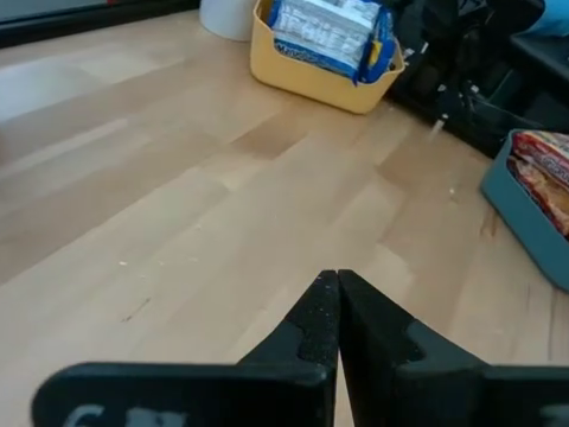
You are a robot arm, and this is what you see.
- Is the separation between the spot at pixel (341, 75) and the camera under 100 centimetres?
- Yes
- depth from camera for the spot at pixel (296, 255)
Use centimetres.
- That's 34.2 centimetres.
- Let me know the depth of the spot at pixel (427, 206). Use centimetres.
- The spot at pixel (427, 206) sits about 45.0 centimetres away.
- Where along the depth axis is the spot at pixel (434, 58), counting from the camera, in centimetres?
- Close to 56.8 centimetres.
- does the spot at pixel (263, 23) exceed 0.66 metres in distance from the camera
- No
